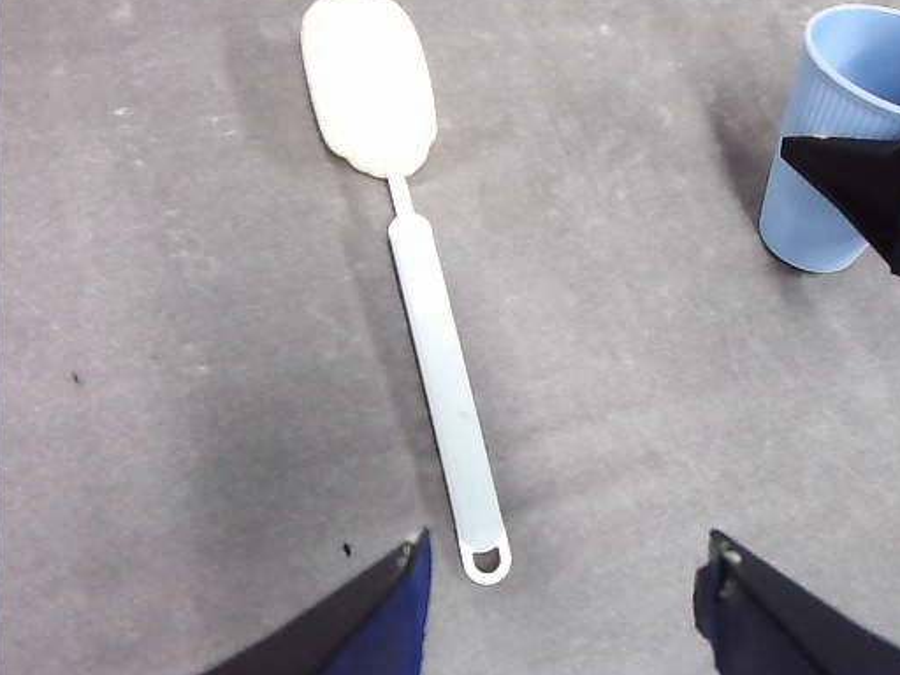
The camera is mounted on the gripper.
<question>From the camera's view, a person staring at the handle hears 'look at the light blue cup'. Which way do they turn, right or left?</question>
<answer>Right</answer>
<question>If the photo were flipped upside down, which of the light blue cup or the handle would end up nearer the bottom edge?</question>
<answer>The light blue cup</answer>
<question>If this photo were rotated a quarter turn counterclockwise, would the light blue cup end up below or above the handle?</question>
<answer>Above</answer>
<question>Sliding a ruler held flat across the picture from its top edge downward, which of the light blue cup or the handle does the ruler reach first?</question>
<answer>The light blue cup</answer>
